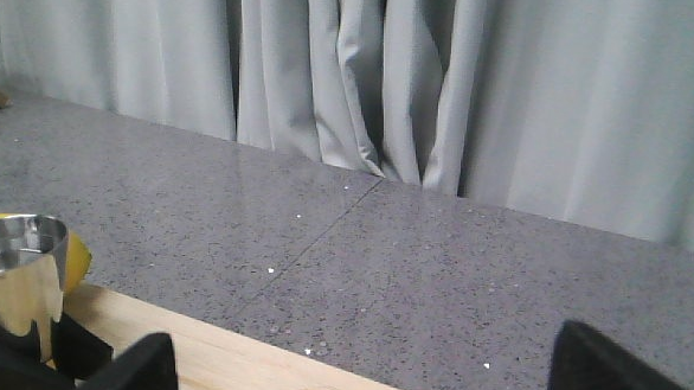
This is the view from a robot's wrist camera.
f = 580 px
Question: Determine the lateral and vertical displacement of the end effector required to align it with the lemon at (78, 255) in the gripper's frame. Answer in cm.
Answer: Go 18.1 cm to the left and 8.6 cm down.

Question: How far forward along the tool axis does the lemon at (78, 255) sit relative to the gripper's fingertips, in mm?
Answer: It's 241 mm.

